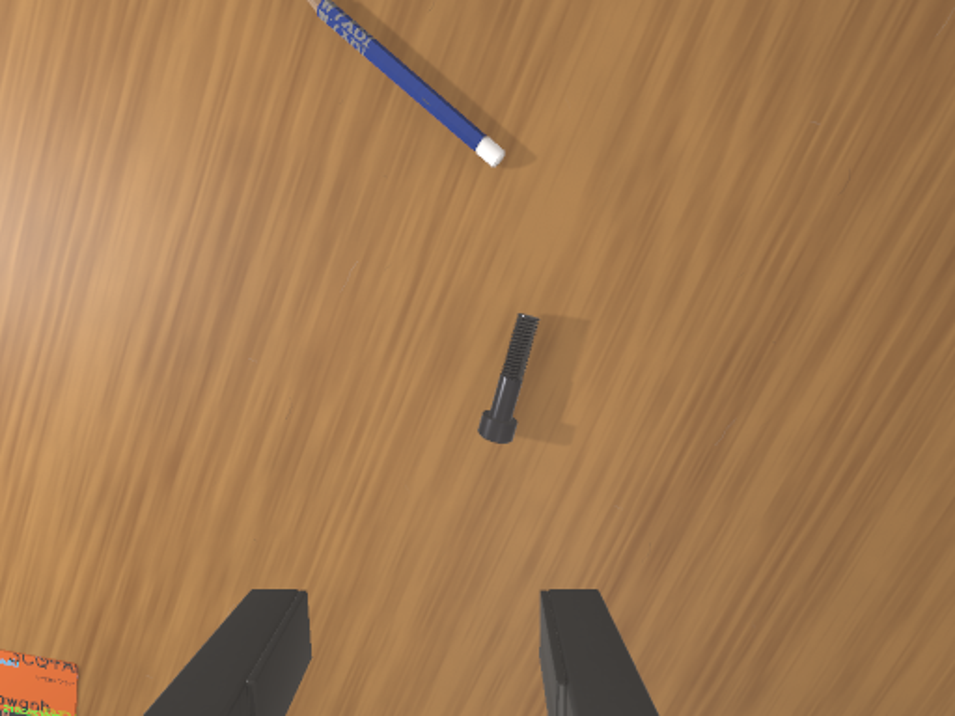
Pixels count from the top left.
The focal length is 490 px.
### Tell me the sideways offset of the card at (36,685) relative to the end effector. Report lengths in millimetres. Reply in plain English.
The arm's lateral step to align the jaws with the card at (36,685) is 261 mm to the left.

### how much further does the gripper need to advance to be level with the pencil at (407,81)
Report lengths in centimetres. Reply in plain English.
The remaining forward travel before the fingers are even with the pencil at (407,81) is 16.5 cm.

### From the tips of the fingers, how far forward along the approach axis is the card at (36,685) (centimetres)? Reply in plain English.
Along where the gripper points, the separation between its tips and the card at (36,685) is 18.5 cm.

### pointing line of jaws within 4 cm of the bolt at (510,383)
Yes

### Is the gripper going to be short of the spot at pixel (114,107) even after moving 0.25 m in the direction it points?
No

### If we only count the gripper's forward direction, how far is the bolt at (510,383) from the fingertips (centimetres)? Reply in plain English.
The bolt at (510,383) lies ahead of the gripper tips, along the gripper axis, by 16.1 cm.

